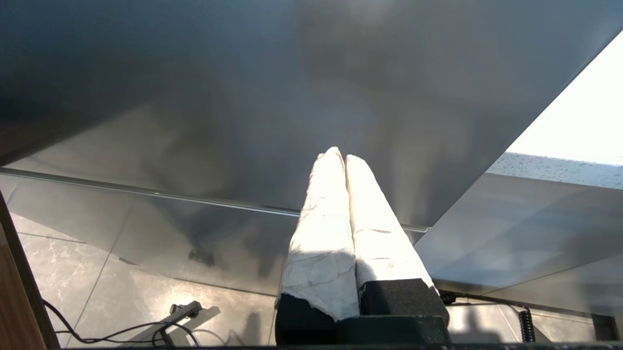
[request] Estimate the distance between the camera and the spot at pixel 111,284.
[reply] 98.8 centimeters.
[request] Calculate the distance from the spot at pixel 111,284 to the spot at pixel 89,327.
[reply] 13.1 centimeters.
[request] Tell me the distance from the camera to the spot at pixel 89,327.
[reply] 95.1 centimeters.
